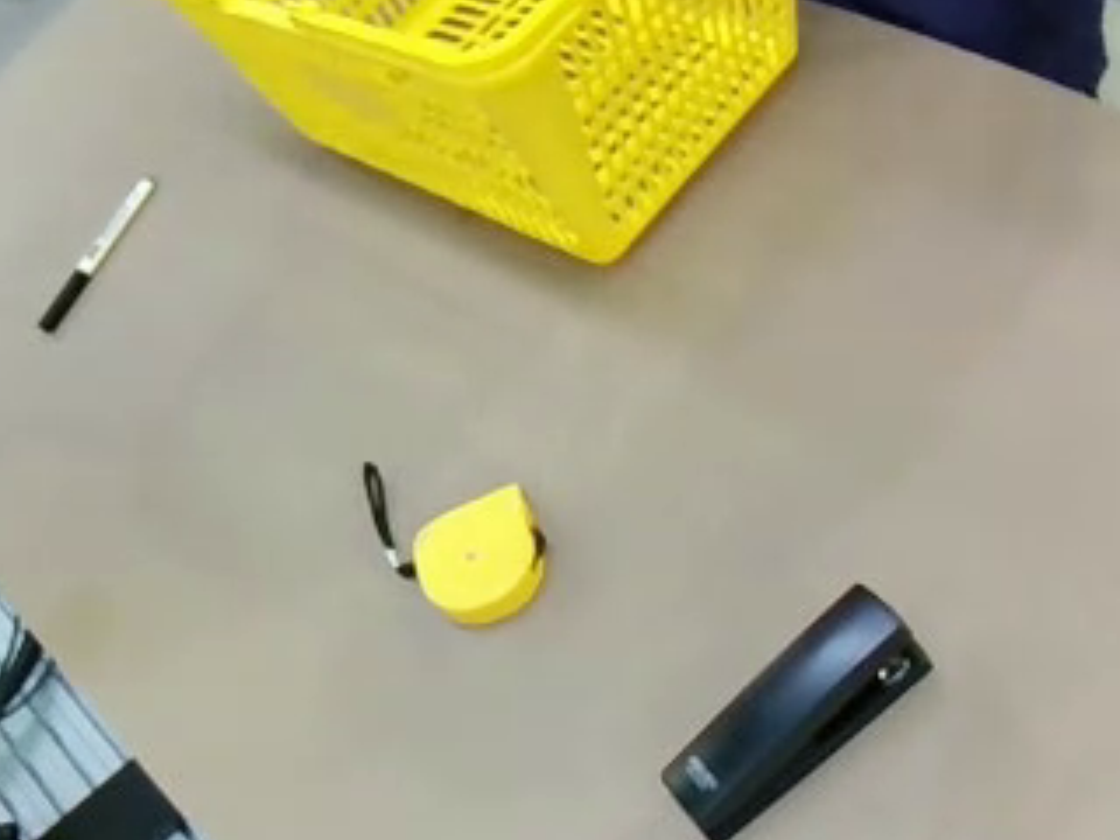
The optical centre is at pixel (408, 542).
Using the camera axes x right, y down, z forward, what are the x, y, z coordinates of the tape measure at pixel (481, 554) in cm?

3.4, 0.4, 59.3

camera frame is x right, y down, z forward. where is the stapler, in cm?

17.1, 4.4, 46.8

